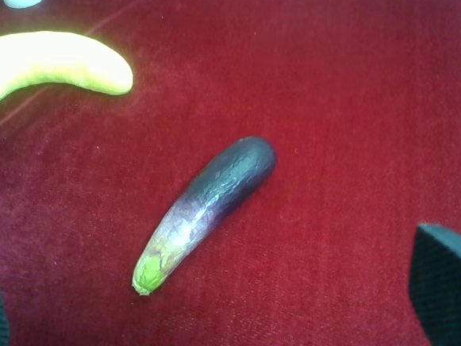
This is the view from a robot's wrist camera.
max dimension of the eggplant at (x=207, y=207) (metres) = 0.15
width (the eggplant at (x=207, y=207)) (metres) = 0.04
